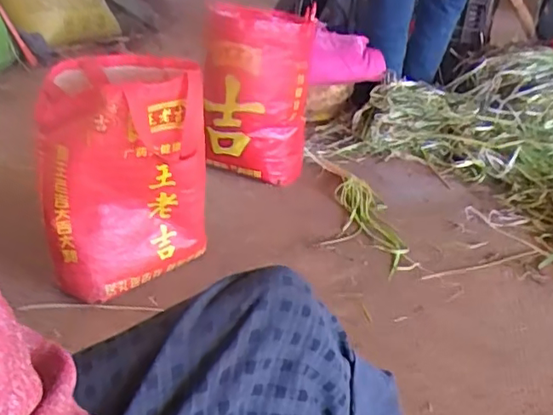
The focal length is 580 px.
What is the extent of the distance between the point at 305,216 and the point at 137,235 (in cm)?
49.7

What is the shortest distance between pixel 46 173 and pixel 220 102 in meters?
0.526

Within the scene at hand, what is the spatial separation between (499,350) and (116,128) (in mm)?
718

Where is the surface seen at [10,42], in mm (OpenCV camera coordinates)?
(-956, -595, 2103)

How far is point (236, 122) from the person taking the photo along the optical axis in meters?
1.383

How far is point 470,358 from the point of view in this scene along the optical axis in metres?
0.952

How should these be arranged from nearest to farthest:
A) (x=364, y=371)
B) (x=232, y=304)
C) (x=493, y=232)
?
(x=232, y=304)
(x=364, y=371)
(x=493, y=232)

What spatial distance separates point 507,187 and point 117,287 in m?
0.983

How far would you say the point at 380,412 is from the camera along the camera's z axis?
0.512 meters

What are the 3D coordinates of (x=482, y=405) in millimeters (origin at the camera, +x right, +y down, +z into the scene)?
(306, 293, 867)

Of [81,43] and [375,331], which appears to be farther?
[81,43]

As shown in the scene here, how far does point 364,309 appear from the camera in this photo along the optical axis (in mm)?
1047

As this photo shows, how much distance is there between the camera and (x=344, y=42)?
67.46 inches

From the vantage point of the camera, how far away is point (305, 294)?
1.625 ft

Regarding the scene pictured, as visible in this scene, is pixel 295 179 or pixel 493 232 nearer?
pixel 493 232

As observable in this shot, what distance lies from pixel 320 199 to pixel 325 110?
46.8 centimetres

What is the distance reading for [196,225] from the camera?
1097 mm

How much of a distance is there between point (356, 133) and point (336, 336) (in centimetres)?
126.3

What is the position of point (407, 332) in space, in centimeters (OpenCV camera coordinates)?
(22.6, 21.5, 101.1)

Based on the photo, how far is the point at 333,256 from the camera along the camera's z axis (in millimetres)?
1200

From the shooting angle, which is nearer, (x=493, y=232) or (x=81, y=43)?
(x=493, y=232)

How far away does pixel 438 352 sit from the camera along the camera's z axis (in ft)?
3.174

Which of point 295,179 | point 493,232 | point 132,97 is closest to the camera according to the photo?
point 132,97
